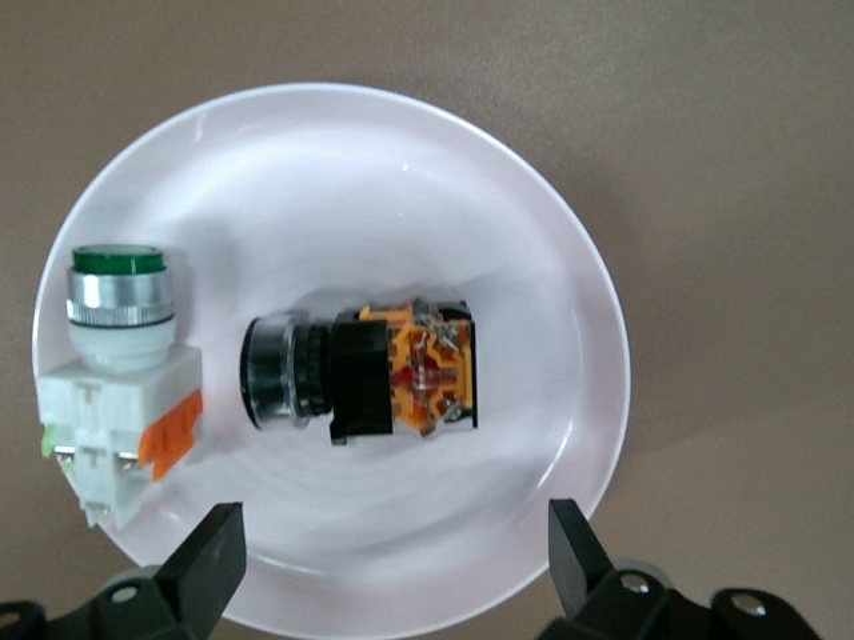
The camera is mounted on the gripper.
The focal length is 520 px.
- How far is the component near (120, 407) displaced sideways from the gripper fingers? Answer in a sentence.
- The arm's lateral step to align the jaws with the component near (120, 407) is 7.9 cm left.
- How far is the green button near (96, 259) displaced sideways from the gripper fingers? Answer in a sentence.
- The arm's lateral step to align the jaws with the green button near (96, 259) is 8.4 cm left.
